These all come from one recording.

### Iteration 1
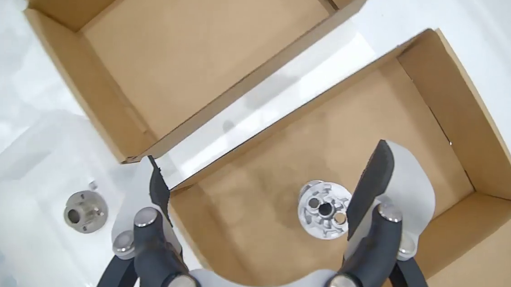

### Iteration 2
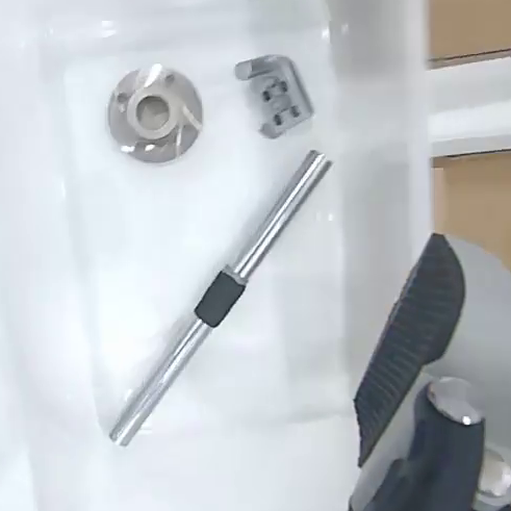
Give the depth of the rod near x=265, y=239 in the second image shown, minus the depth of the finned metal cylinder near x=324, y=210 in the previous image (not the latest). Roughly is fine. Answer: 3 inches.
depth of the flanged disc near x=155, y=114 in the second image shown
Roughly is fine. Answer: About 12 inches.
